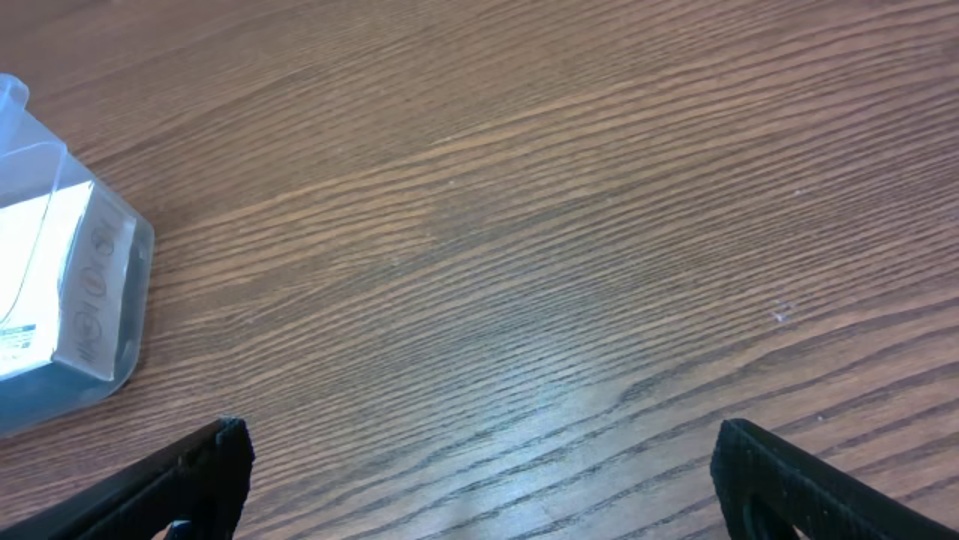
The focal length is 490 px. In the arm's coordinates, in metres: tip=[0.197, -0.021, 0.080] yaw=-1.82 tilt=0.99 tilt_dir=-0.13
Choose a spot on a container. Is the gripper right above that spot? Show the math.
Container: pixel (75, 234)
Spot straight below the gripper: (523, 500)
Error right in the picture: about -0.205 m
Error up in the picture: about 0.113 m
Picture right, in the arm's axes = (cos(yaw), sin(yaw)) = (cos(-1.82), sin(-1.82)) = (-0.247, -0.969)
Picture up, in the arm's axes = (-sin(yaw), cos(yaw)) = (0.969, -0.247)
Move = error right * picture right + error up * picture up = -0.205 * (-0.247, -0.969) + 0.113 * (0.969, -0.247) = (0.160, 0.171) m
New position = tip + move = (0.197, -0.021) + (0.160, 0.171) = (0.357, 0.150) m
Distance to move = sqrt(0.160^2 + 0.171^2) = 0.234 m
Lined up (within 0.02 m)? 0.234 >= 0.02, so no
